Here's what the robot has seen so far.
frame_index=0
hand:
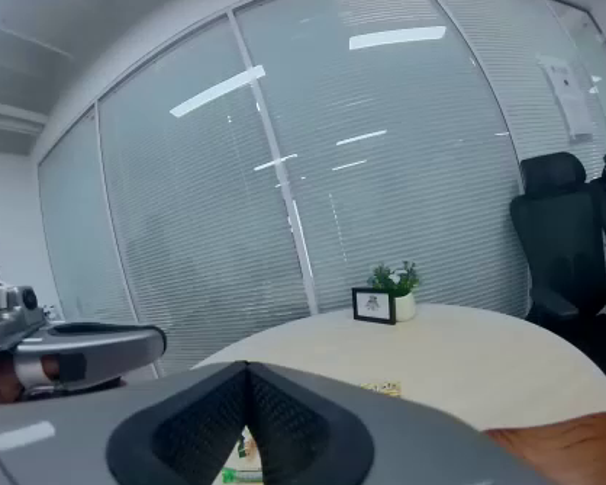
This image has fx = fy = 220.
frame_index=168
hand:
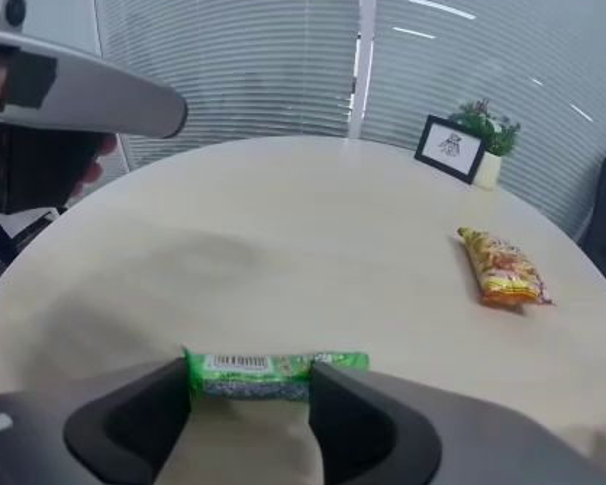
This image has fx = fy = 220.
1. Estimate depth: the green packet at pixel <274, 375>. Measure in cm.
The depth is 9.2 centimeters.
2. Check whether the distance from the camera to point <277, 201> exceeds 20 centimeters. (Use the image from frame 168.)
yes
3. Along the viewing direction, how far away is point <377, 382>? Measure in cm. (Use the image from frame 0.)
41.1 centimeters from the camera.
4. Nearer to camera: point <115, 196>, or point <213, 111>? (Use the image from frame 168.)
Closer: point <115, 196>
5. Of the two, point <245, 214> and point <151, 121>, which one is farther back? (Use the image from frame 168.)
Point <245, 214>, it's more distant.
